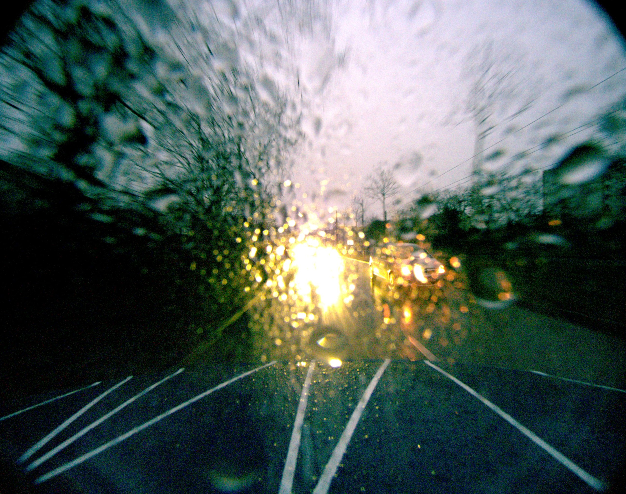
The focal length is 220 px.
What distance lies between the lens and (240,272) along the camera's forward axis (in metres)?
10.6

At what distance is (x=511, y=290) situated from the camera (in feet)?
22.0

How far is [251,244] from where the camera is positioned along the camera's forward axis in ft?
71.8

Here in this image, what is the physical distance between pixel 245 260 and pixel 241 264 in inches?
50.2

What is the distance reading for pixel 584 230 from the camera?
23.1 metres

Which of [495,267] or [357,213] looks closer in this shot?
[495,267]

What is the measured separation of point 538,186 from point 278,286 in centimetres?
3664

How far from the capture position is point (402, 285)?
7.74 metres

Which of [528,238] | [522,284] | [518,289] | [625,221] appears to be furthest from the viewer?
[528,238]

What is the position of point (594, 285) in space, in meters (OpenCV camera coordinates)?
(9.27, 1.20, 7.26)

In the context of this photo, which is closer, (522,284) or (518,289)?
(518,289)

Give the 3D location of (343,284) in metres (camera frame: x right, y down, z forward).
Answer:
(1.27, 1.52, 9.55)

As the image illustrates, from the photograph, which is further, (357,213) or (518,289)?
(357,213)

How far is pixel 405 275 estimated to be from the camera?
7743 mm

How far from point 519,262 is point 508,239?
742 inches

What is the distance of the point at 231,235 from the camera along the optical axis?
16.0 m

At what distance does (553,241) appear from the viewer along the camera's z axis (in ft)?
80.3

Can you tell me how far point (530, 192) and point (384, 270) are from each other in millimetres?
39599

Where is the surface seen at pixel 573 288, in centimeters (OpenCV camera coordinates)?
(813, 124, 690)

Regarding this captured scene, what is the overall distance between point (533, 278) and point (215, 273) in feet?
42.0

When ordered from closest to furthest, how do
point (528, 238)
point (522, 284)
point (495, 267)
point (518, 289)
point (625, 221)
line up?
point (518, 289) → point (522, 284) → point (495, 267) → point (625, 221) → point (528, 238)

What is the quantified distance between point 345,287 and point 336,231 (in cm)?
3468

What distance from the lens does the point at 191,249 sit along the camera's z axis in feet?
32.9
